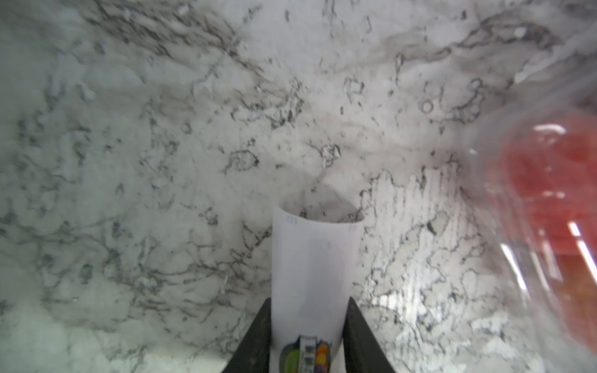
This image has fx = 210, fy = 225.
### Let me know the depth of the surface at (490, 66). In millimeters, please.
86

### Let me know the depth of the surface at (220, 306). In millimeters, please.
96

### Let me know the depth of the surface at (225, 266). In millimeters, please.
94

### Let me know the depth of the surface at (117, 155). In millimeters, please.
91

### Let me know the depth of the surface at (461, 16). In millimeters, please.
85

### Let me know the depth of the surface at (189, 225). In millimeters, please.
93

